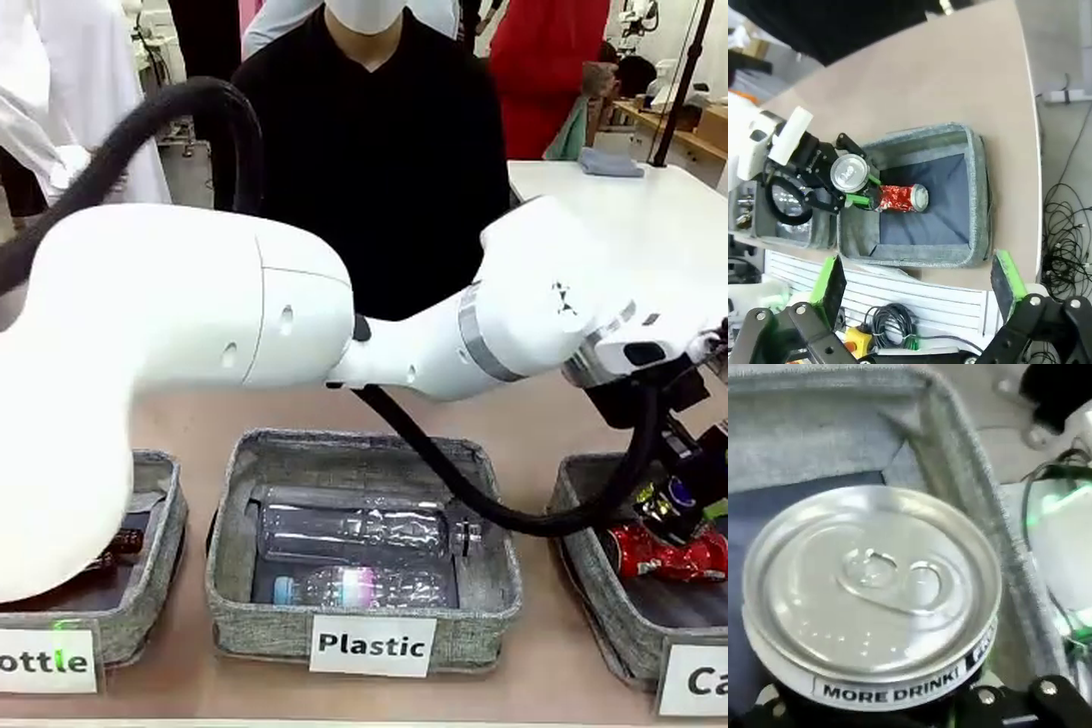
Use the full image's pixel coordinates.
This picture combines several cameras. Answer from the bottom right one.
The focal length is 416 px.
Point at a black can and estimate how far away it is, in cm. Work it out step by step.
Location: (871, 595)
Endpoints: (750, 642), (992, 642)
Apparent span = 992 - 750 = 242 px
Real span ≈ 6.2 cm
Distance from the camera = focal length · real span / apparent span = 416 · 6.2 / 242 = 10.7 cm
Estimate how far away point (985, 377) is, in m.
1.57
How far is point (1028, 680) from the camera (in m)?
0.23
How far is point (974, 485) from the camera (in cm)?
25.3
